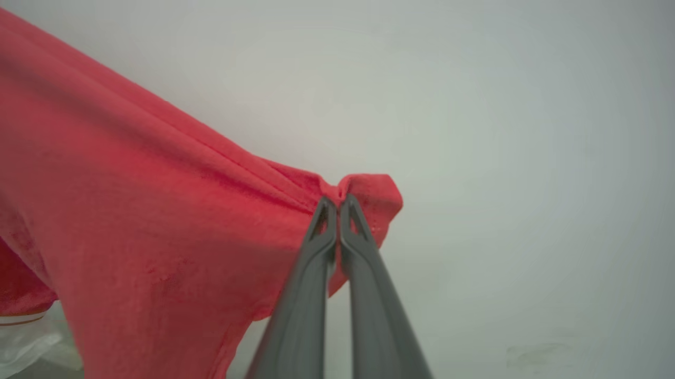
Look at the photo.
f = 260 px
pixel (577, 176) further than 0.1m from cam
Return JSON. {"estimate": true}
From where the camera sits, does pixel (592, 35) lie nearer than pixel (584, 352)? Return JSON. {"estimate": true}
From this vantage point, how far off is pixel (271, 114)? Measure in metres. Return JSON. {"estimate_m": 0.259}
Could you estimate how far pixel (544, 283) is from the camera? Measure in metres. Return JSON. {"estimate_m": 0.307}
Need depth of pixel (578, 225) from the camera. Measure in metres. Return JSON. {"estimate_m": 0.279}
